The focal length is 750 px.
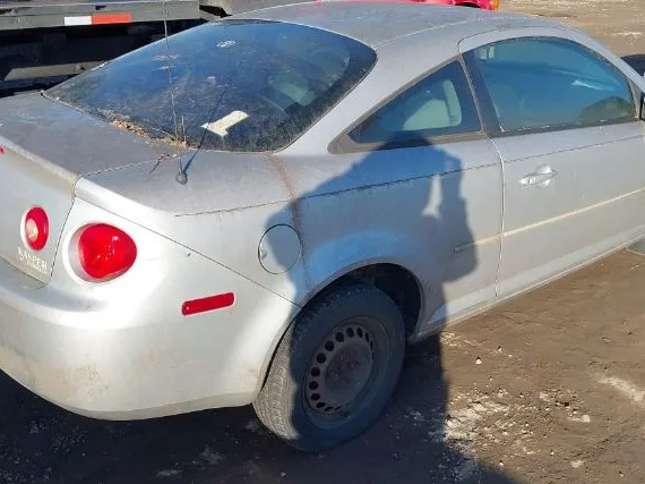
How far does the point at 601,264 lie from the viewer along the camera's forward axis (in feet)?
16.0

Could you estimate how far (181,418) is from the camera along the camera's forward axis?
3.24 m

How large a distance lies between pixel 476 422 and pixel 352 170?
4.17 feet

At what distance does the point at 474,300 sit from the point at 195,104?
152cm

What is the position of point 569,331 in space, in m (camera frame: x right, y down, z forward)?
(1.32, 0.48, 4.02)

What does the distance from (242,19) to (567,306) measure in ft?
7.88

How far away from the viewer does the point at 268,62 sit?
3.13 metres

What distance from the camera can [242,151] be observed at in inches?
105

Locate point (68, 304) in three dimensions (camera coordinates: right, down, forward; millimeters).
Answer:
(-788, 192, 2339)

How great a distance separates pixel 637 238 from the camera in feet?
14.3

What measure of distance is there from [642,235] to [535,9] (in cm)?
1739

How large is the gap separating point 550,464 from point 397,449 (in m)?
0.61

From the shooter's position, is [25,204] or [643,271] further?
[643,271]

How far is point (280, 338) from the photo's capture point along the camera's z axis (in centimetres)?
266

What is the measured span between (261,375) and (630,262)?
320cm

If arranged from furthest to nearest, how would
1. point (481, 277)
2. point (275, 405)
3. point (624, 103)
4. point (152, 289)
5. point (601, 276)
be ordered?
point (601, 276) → point (624, 103) → point (481, 277) → point (275, 405) → point (152, 289)

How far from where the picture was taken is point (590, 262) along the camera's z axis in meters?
4.05

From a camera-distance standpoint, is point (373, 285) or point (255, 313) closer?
point (255, 313)

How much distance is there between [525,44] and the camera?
3593 millimetres

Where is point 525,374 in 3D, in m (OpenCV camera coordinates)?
(0.97, 0.63, 3.60)

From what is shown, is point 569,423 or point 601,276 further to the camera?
point 601,276

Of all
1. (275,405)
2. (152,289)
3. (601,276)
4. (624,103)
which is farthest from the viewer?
(601,276)

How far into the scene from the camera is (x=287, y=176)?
2.60 m
